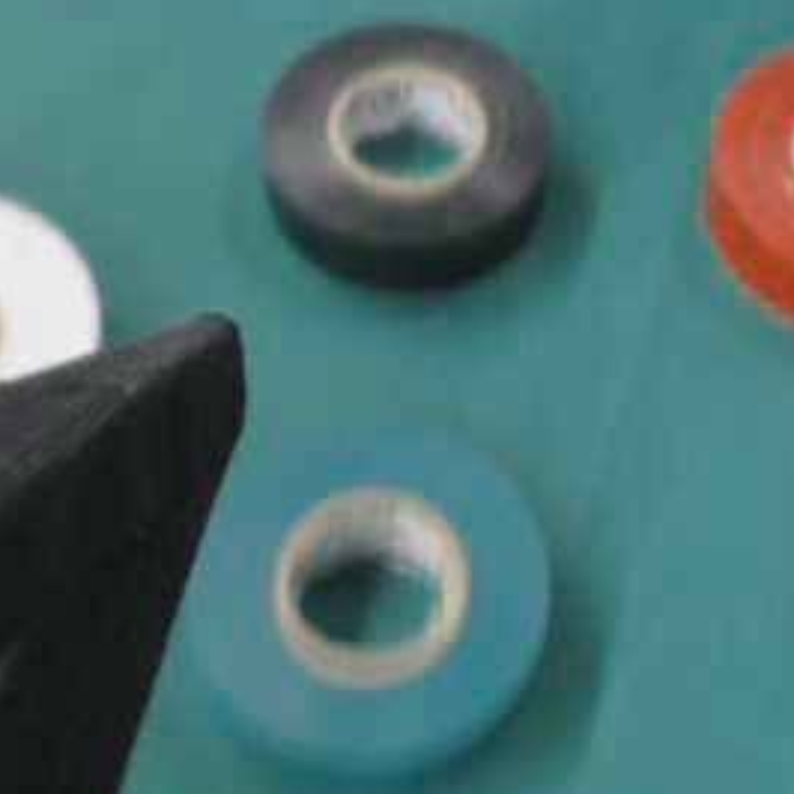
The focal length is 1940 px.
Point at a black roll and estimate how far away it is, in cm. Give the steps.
Pixel: (413, 231)
Edge pixels: (264, 155), (547, 155)
Apparent span = 547 - 264 = 283 px
Physical span ≈ 6.3 cm
Depth = focal length * physical span / apparent span = 1940 * 6.3 / 283 = 43.2 cm
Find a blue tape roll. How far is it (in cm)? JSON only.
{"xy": [338, 708], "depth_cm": 35.7}
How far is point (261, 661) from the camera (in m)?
0.36
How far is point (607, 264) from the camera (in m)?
0.44
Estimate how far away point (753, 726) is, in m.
0.38
